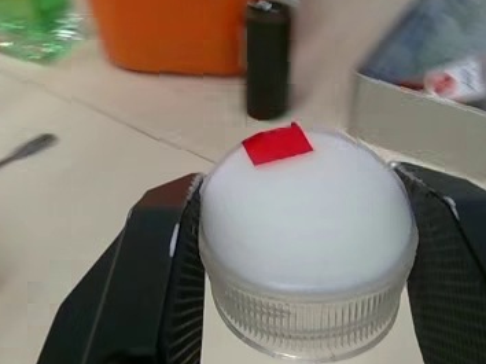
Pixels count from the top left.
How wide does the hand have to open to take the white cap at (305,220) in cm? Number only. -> 3.3
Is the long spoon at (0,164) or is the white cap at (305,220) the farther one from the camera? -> long spoon
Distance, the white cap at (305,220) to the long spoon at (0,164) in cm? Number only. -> 35.7
